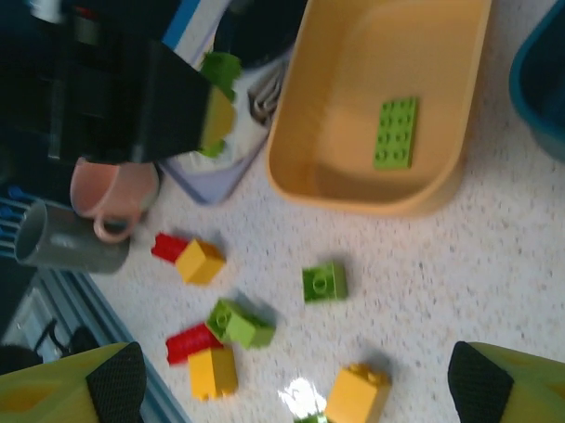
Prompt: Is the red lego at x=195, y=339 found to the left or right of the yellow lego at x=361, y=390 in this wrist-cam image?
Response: Left.

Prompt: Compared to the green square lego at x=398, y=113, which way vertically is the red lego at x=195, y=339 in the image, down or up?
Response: Down.

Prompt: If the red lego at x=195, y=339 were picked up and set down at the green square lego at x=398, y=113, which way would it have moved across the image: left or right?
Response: Right.

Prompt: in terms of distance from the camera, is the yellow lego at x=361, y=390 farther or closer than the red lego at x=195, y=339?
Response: Closer.

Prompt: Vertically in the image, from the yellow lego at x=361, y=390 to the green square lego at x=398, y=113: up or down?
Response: Up.

